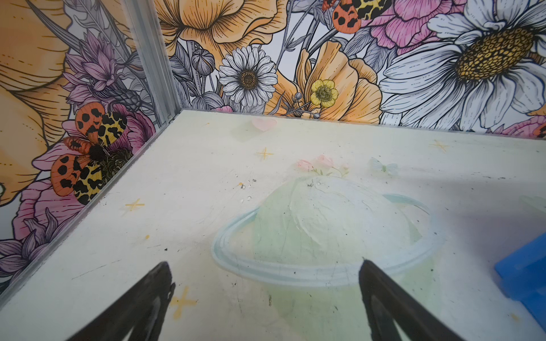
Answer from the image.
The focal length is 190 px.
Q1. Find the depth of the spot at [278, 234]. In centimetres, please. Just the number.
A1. 22.3

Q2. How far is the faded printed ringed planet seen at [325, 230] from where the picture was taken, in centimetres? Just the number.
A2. 22.8

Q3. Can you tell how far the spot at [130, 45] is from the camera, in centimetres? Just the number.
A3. 35.5

